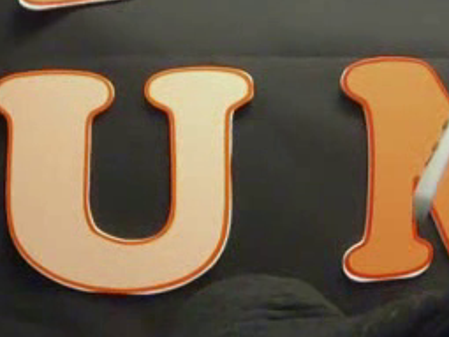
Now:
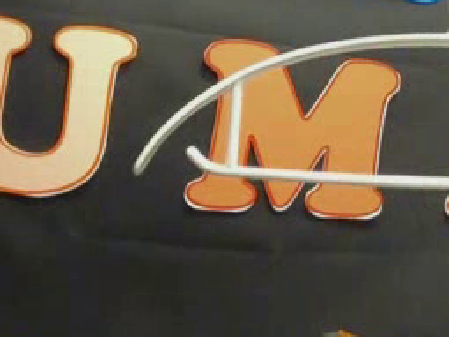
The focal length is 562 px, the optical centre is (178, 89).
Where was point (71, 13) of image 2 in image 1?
[162, 55]
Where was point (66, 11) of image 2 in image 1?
[155, 54]
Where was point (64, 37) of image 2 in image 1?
[157, 86]
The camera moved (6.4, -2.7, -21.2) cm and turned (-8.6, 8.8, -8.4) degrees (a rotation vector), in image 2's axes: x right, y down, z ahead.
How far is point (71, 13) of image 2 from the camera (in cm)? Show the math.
Same point in image 1: (162, 55)
Lens distortion: too large to triangulate
Depth by eye ≈ 93.0 cm
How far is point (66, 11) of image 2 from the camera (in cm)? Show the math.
Same point in image 1: (155, 54)
Lens distortion: too large to triangulate
Depth by eye ≈ 93.0 cm
